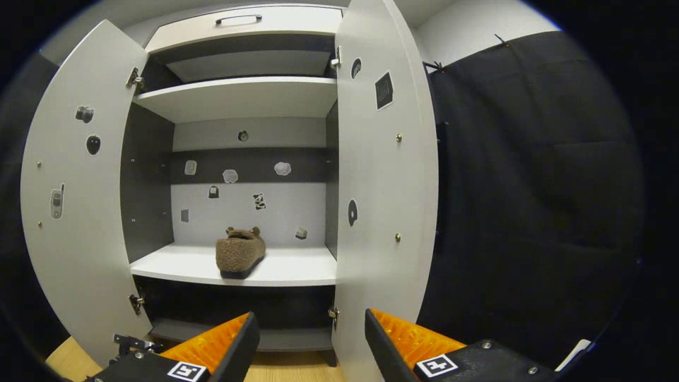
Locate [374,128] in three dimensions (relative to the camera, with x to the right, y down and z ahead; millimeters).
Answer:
(42, -82, 250)

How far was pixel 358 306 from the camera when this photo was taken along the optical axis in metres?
0.278

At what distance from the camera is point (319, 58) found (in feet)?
1.819

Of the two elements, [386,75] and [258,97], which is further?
[258,97]

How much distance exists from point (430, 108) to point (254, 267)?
468 millimetres

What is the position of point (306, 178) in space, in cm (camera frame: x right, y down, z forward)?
(-9.9, -4.5, 68.3)

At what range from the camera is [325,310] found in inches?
21.49

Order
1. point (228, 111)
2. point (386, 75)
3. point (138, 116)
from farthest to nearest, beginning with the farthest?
point (228, 111)
point (138, 116)
point (386, 75)

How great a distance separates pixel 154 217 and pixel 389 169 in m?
0.612

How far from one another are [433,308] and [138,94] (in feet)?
4.684

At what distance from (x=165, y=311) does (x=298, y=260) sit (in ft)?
1.429

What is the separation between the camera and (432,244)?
0.531ft

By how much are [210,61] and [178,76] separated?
0.152m

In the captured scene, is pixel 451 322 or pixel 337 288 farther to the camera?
pixel 451 322

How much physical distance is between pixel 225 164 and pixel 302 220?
0.314m

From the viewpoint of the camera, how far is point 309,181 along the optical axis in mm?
686

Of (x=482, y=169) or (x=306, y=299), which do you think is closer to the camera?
(x=306, y=299)

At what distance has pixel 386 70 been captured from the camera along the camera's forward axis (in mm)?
207

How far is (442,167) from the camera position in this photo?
96.9cm

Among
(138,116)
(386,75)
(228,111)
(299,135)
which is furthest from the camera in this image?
(299,135)

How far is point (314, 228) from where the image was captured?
694mm

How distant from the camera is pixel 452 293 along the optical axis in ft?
2.725

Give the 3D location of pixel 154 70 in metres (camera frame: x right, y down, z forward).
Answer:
(-0.465, -0.389, 0.356)
